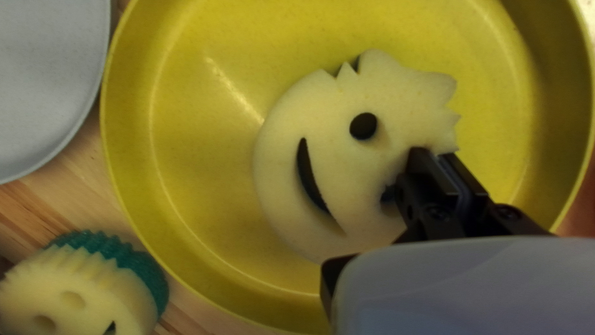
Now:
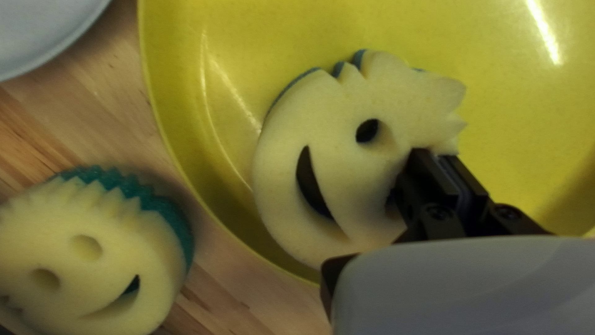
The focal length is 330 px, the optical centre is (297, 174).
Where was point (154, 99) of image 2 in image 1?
[118, 189]
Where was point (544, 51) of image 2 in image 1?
hidden
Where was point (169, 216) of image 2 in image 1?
[140, 272]
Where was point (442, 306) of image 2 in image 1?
on the gripper
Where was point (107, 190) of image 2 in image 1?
[90, 253]
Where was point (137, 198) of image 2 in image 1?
[113, 259]
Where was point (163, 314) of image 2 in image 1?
out of view
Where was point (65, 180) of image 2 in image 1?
[59, 247]
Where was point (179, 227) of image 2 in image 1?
[149, 280]
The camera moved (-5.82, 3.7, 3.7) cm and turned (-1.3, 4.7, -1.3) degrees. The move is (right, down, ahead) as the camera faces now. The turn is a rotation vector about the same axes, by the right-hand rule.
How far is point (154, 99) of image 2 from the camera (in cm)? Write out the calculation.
Match in image 1: (118, 189)
Lens distortion: small
Without the rotation = (118, 189) rotated by (1.3, -4.7, 1.3) degrees = (81, 177)
Parallax in y = 177 - 99 = 78 px
Pixels from centre = 177 - 174 = 3 px
Depth = (focal length * move down - pixels from centre * move ahead) / parallax = (330 * 3.7 - 3 * 3.7) / 78 = (1221 - 11.1) / 78 = 1209.9 / 78 = 15.5 cm
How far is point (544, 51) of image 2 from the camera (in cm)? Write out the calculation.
Match in image 1: hidden, so can't triangulate
Depth by eye: about 16.3 cm
